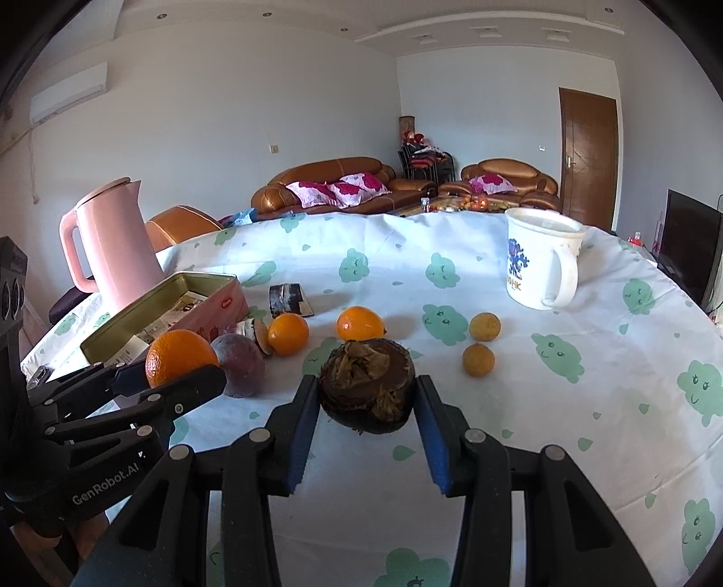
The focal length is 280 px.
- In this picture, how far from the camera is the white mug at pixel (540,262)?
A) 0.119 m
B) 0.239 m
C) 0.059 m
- B)
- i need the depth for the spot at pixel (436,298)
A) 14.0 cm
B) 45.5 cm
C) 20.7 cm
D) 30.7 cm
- D)
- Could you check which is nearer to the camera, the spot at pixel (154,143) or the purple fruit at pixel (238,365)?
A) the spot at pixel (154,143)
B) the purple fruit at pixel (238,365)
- B)
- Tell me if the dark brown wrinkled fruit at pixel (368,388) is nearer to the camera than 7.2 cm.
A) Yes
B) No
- B)
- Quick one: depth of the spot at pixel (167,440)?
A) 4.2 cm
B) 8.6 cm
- B)
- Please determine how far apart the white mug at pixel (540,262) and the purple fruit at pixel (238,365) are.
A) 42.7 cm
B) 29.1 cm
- B)
